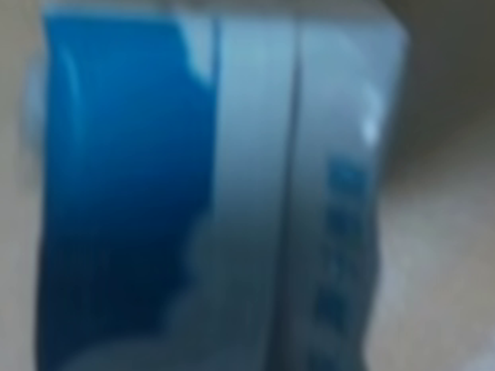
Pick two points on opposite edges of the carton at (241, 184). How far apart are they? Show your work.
Real size ≈ 3.8 cm
Edge pixels: (43, 184), (376, 184)
Size in pixels = 376 - 43 = 333 px
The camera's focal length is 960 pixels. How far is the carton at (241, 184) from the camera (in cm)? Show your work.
Distance = focal length × real size / size in pixels = 960 × 3.8 / 333 = 11.0 cm
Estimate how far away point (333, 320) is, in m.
0.112
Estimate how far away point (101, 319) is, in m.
0.115
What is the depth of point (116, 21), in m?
0.105
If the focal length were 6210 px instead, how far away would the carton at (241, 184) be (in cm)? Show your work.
Distance = focal length × real size / size in pixels = 6210 × 3.8 / 333 = 70.9 cm
